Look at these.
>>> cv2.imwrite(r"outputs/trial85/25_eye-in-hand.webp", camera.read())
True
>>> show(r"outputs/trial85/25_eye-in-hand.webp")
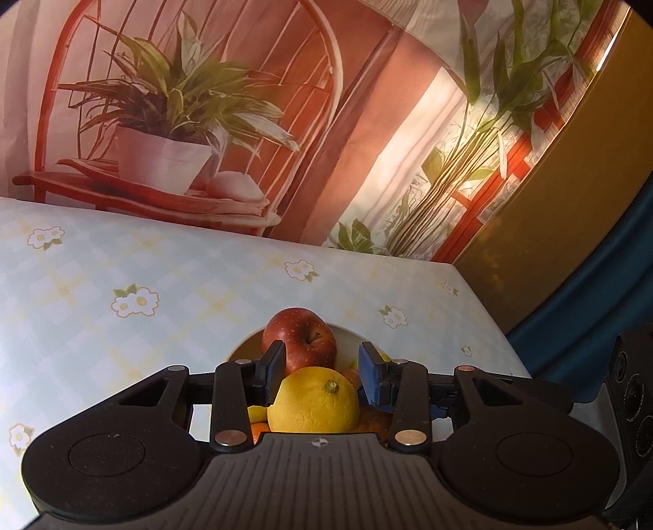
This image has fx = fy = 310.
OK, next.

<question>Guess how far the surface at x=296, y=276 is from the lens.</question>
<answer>Roughly 36.7 cm from the viewpoint.</answer>
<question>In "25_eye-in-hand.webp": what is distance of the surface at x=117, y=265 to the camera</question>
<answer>Its depth is about 25.1 cm.</answer>
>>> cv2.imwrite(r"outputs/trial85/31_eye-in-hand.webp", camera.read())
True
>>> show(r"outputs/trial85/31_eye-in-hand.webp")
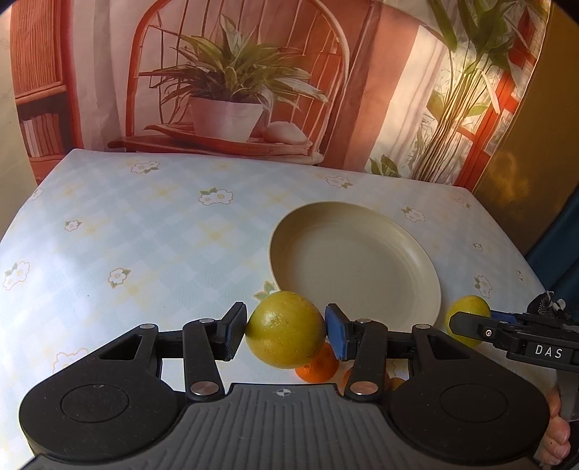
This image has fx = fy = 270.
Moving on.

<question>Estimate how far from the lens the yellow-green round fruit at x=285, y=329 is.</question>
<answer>Depth: 12.7 cm.</answer>
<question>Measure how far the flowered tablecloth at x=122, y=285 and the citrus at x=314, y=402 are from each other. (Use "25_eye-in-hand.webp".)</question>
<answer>Somewhere around 21.0 cm.</answer>
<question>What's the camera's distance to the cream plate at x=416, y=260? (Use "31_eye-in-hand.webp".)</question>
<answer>I'd estimate 30.3 cm.</answer>
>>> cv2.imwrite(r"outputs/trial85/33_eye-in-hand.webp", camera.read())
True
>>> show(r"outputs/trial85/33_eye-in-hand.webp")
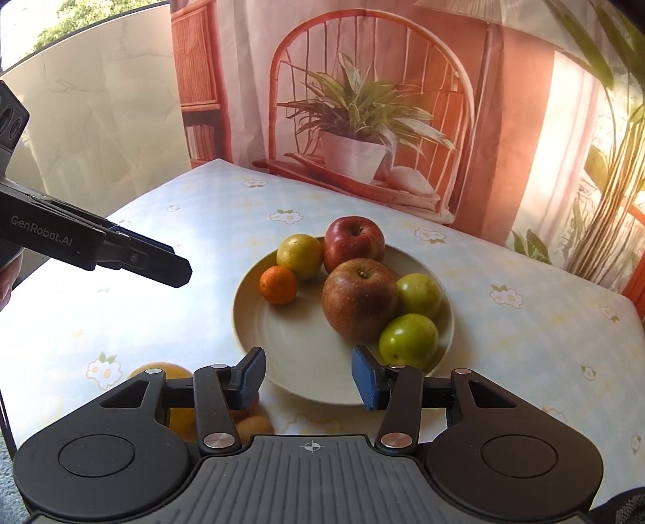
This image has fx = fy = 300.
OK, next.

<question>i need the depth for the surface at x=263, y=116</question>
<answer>Depth: 58.2 cm.</answer>
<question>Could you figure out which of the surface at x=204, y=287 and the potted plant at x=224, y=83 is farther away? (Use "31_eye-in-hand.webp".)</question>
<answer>The potted plant at x=224, y=83.</answer>
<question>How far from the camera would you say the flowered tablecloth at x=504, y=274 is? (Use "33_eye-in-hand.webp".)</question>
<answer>The camera is 32.3 cm from the flowered tablecloth at x=504, y=274.</answer>
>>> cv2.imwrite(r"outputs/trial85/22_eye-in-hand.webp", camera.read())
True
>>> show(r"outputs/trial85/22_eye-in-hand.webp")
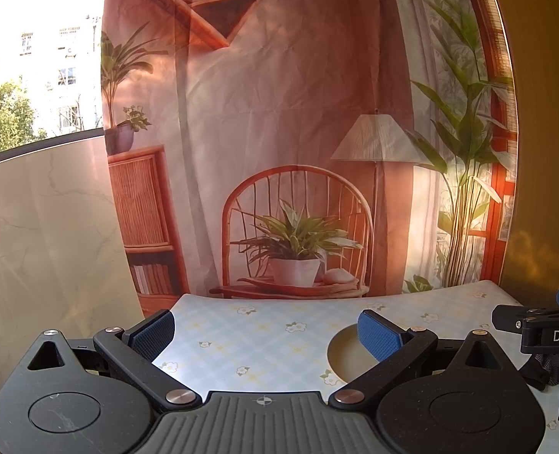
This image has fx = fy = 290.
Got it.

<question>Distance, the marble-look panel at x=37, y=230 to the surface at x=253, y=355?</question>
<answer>Best guess: 79.8 cm.</answer>
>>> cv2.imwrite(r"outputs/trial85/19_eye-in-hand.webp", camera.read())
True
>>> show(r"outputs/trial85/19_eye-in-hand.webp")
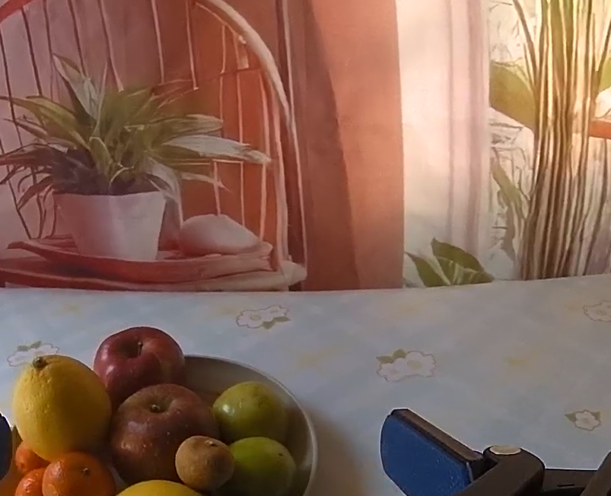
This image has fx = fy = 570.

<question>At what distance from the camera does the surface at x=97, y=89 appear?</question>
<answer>About 55.3 cm from the camera.</answer>
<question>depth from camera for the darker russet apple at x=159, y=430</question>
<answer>About 27.1 cm from the camera.</answer>
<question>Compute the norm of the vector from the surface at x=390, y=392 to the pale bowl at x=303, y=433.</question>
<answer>Around 9.0 cm.</answer>
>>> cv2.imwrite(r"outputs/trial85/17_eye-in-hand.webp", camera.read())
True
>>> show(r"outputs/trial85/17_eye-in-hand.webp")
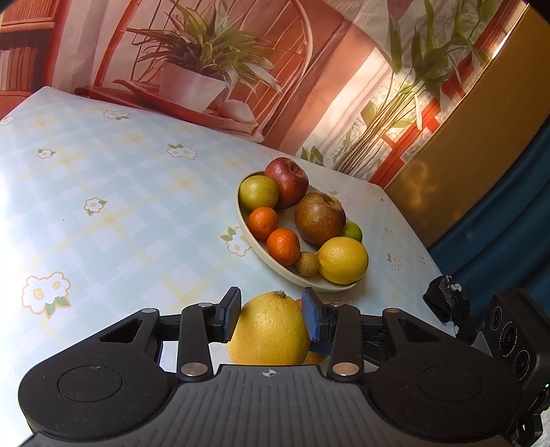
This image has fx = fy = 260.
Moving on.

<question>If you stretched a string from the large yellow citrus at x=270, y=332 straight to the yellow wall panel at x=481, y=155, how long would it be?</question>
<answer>About 94.6 cm, straight-line.</answer>
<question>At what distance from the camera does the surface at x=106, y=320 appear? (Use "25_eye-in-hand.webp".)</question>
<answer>Around 21.0 cm.</answer>
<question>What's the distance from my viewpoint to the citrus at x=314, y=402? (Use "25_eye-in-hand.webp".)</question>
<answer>Approximately 14.7 cm.</answer>
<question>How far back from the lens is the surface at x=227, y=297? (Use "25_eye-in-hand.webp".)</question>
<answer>It's roughly 29.4 cm from the lens.</answer>
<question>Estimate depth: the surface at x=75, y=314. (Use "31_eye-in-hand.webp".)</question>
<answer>19.1 cm.</answer>
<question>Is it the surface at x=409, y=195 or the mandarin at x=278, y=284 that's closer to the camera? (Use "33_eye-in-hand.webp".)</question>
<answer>The mandarin at x=278, y=284, it seems.</answer>
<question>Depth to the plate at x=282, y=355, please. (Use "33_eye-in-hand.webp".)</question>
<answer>Maybe 24.5 cm.</answer>
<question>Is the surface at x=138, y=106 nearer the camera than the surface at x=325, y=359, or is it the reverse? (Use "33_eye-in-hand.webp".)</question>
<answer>the surface at x=325, y=359</answer>
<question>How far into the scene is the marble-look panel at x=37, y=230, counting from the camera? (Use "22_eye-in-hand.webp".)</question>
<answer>Depth: 68.7 cm.</answer>
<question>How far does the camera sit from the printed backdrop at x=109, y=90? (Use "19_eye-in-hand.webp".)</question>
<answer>It's 55.4 cm away.</answer>
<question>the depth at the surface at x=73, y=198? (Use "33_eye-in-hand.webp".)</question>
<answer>About 79.7 cm from the camera.</answer>
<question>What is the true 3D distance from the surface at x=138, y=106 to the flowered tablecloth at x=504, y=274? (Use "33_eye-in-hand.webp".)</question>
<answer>The distance is about 107.9 cm.</answer>
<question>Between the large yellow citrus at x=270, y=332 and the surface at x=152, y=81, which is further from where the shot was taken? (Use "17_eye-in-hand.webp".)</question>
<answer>The surface at x=152, y=81 sits farther back.</answer>
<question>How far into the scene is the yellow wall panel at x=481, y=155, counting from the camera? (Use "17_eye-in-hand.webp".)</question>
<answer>About 63.7 cm from the camera.</answer>
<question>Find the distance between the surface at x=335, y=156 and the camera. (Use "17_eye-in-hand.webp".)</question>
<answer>The camera is 70.7 cm from the surface at x=335, y=156.</answer>
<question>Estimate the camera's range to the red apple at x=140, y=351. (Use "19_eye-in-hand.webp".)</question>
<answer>It's roughly 33.9 cm from the lens.</answer>
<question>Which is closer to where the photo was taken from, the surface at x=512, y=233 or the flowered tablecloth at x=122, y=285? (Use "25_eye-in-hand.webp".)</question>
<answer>Pretty sure it's the flowered tablecloth at x=122, y=285.</answer>
